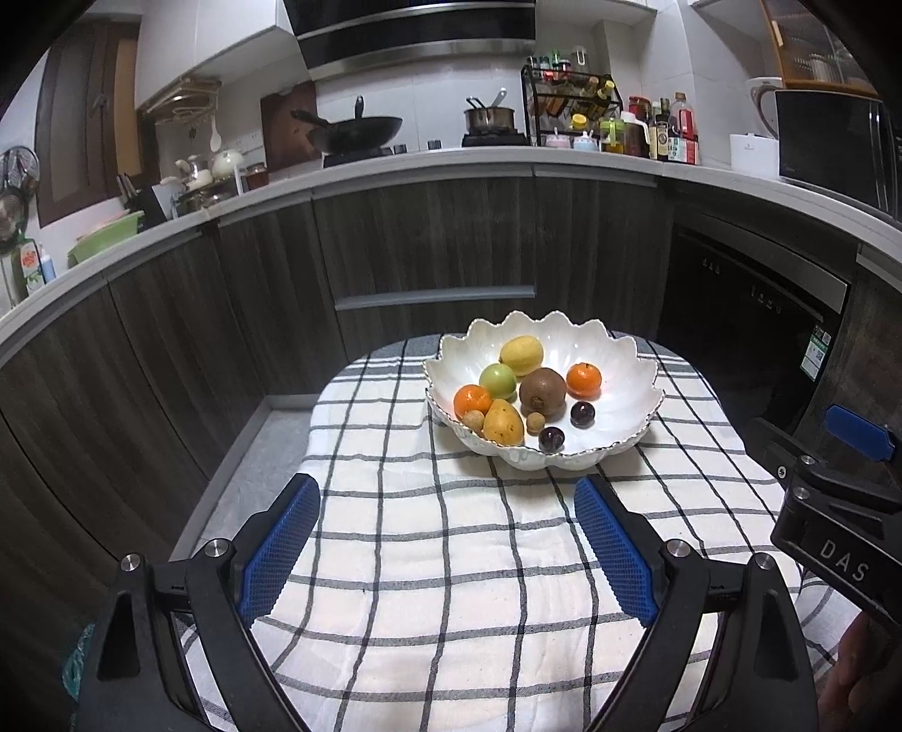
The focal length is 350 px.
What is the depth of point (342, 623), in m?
0.223
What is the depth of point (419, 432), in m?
0.415
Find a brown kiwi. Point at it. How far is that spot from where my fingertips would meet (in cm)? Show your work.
Where the fingertips would meet: pixel (446, 473), depth: about 13.1 cm
Brown kiwi: pixel (543, 389), depth: about 38.2 cm
Ahead = object depth - fingertip depth = 38.2 - 13.1 = 25.1 cm
Right of the fingertips: about 10.9 cm
Down from the fingertips: about -2.7 cm
Distance = sqrt(ahead^2 + right^2 + down^2) = sqrt(25.1^2 + 10.9^2 + (-2.7)^2) = 27.5 cm
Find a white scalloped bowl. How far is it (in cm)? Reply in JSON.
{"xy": [627, 402], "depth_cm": 38.5}
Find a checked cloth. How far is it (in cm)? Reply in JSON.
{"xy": [446, 596], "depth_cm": 24.5}
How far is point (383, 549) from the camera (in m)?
0.286
